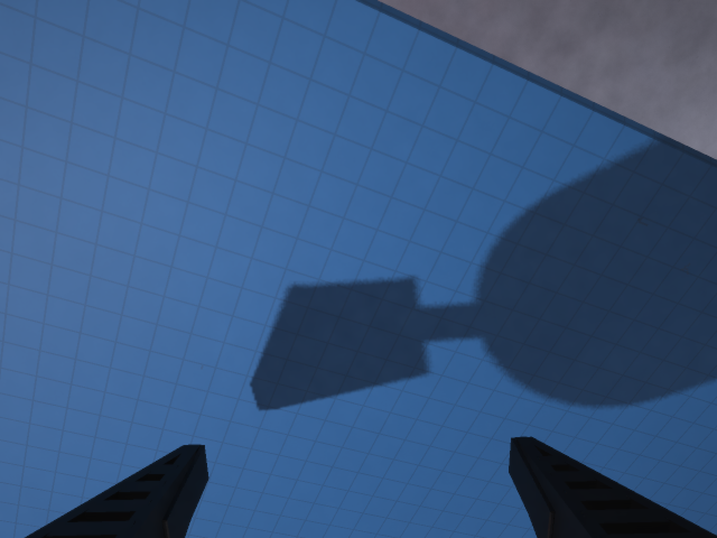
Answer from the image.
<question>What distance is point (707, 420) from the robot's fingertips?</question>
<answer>124 mm</answer>
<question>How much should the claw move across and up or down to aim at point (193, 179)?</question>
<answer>Left 39 mm and up 72 mm</answer>
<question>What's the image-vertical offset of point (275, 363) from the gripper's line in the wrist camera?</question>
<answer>Up 18 mm</answer>
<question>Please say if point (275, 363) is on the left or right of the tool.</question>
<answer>Left</answer>
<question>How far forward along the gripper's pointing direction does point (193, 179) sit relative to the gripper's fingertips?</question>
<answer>7 mm</answer>
